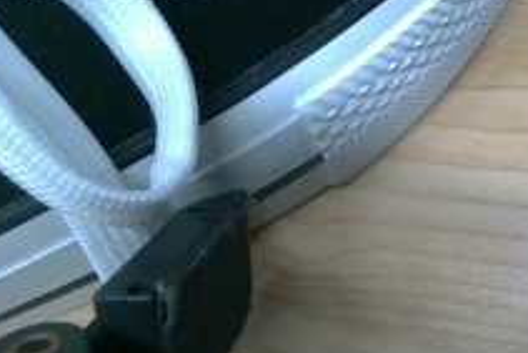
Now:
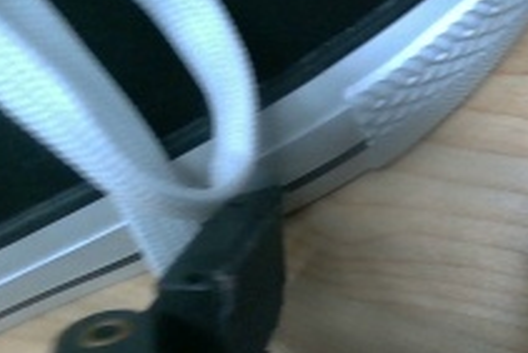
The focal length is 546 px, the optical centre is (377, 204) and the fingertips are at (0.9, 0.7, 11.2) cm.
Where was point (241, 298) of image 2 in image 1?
[189, 308]
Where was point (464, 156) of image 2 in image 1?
[425, 170]
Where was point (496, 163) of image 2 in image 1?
[459, 176]
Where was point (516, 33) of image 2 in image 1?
[471, 48]
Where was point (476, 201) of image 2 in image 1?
[441, 214]
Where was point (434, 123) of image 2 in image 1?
[392, 138]
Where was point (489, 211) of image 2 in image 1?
[453, 223]
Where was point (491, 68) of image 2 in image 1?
[448, 83]
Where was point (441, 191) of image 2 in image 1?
[404, 205]
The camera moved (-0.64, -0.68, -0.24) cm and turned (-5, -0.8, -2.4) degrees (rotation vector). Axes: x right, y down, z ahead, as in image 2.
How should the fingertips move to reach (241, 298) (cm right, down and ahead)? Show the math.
Same point in image 1: (189, 308)
Lens distortion: small
With the camera's turn undone = (189, 308) rotated by (5, 0.8, 2.4) degrees = (197, 251)
Shift in y = 251 − 298 = -47 px
Pixels from centre = 251 − 204 = 47 px
Depth = (focal length × move down − pixels from centre × move ahead) / shift = (546 × (-0.68) − 47 × (-0.24)) / (-47) = (-371.28 − (-11.28)) / (-47) = -360 / (-47) = 7.7 cm
Right of the camera = (x − centre x) × depth / focal length = (241 − 377) × 7.7 / 546 = -1.9 cm
Down from the camera = (y − centre y) × depth / focal length = (298 − 204) × 7.7 / 546 = 1.3 cm
Offset = (right, down, depth) − fingertips = (-1.9, 1.3, 7.7) − (0.9, 0.7, 11.2) = (-2.8, 0.6, -3.5) cm
Would closing now pinch that exact spot? maybe
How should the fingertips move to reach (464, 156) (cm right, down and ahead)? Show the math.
Same point in image 1: (425, 170)
Lens distortion: small
With the camera's turn undone = (425, 170) rotated by (5, 0.8, 2.4) degrees = (436, 124)
Shift in y = 124 − 156 = -32 px
Pixels from centre = 124 − 204 = -80 px
Depth = (focal length × move down − pixels from centre × move ahead) / shift = (546 × (-0.68) − (-80) × (-0.24)) / (-32) = (-371.28 − 19.2) / (-32) = -390.48 / (-32) = 12.2 cm
Right of the camera = (x − centre x) × depth / focal length = (464 − 377) × 12.2 / 546 = 1.9 cm
Down from the camera = (y − centre y) × depth / focal length = (156 − 204) × 12.2 / 546 = -1.1 cm
Offset = (right, down, depth) − fingertips = (1.9, -1.1, 12.2) − (0.9, 0.7, 11.2) = (1.0, -1.8, 1.0) cm
Would closing now pinch that exact spot? maybe
